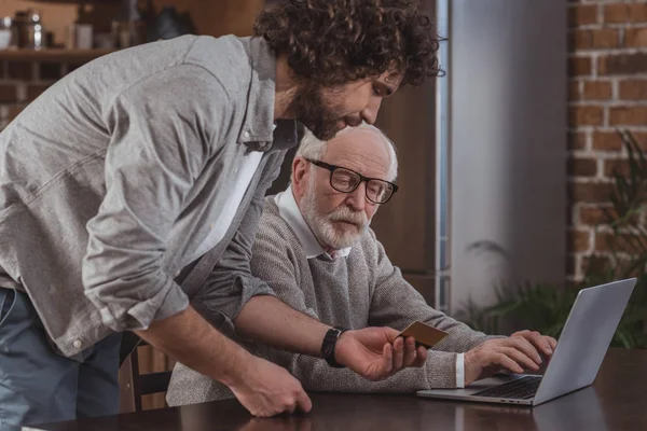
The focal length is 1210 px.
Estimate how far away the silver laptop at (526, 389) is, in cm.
209.4
